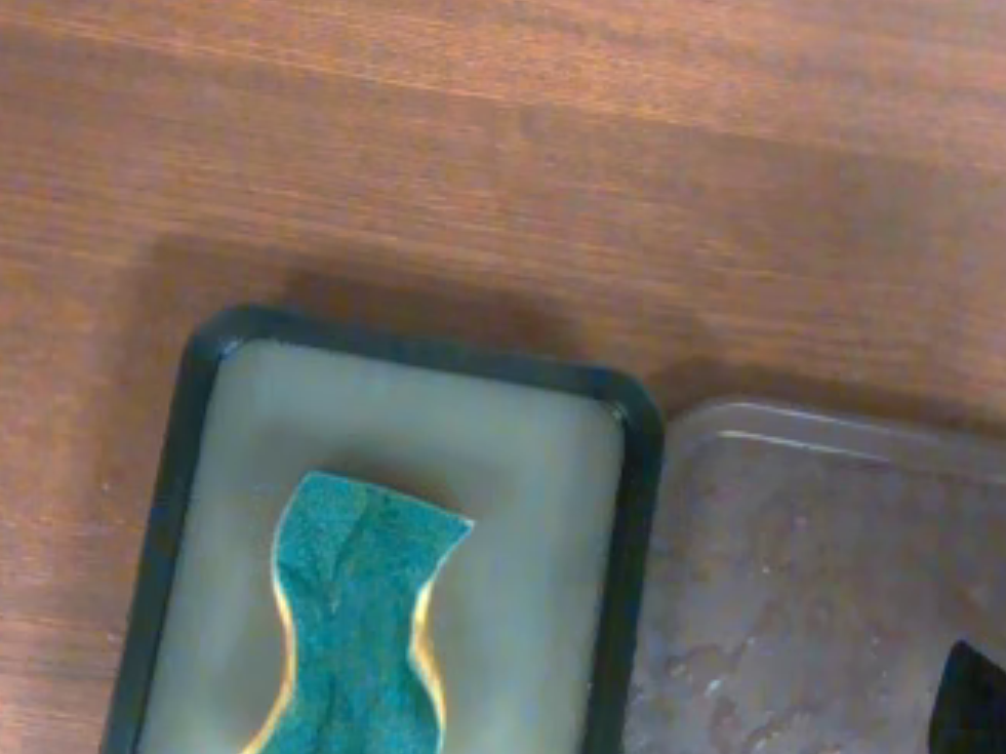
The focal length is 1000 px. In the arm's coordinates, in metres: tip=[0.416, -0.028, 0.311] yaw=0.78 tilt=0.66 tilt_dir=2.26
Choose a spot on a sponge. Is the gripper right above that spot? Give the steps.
Sponge: pixel (346, 743)
Where the gripper would land: (389, 587)
Offset right in the image ≈ -0.015 m
Offset up in the image ≈ -0.057 m
Image right, in the arm's axes = (cos(yaw), sin(yaw)) = (cos(0.78), sin(0.78)) = (0.711, 0.703)
Image up, in the arm's axes = (-sin(yaw), cos(yaw)) = (-0.703, 0.711)
Move = offset right × image right + offset up × image up = -0.015 × (0.711, 0.703) + (-0.057) × (-0.703, 0.711) = (0.029, -0.051) m
Goal = tip + move = (0.416, -0.028) + (0.029, -0.051) = (0.445, -0.079) m
Distance to move = √(0.029² + (-0.051)²) = 0.059 m
Lined up (within 0.02 m)? 0.059 ≥ 0.02, so no
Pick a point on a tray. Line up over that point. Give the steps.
Tray: pixel (866, 543)
Where the gripper would land: (389, 587)
Offset right in the image ≈ 0.204 m
Offset up in the image ≈ 0.018 m
Image right, in the arm's axes = (cos(yaw), sin(yaw)) = (cos(0.78), sin(0.78)) = (0.711, 0.703)
Image up, in the arm's axes = (-sin(yaw), cos(yaw)) = (-0.703, 0.711)
Move = offset right × image right + offset up × image up = 0.204 × (0.711, 0.703) + 0.018 × (-0.703, 0.711) = (0.132, 0.156) m
Goal = tip + move = (0.416, -0.028) + (0.132, 0.156) = (0.548, 0.128) m
Distance to move = √(0.132² + 0.156²) = 0.204 m
Already lined up (within 0.02 m)? 0.204 ≥ 0.02, so no
